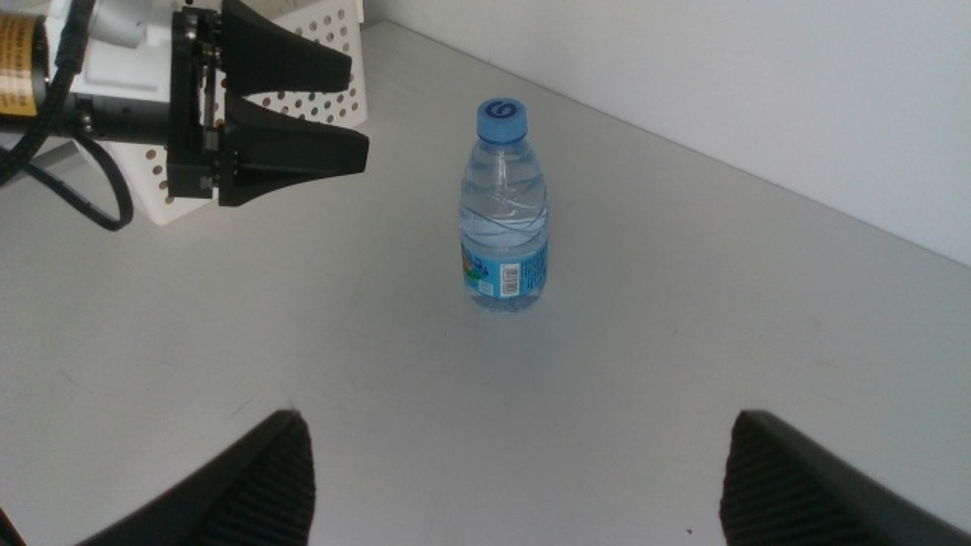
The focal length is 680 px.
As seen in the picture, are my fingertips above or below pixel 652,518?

Above

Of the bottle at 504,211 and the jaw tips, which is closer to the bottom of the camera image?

The jaw tips

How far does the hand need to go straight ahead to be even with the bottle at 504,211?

Approx. 331 mm

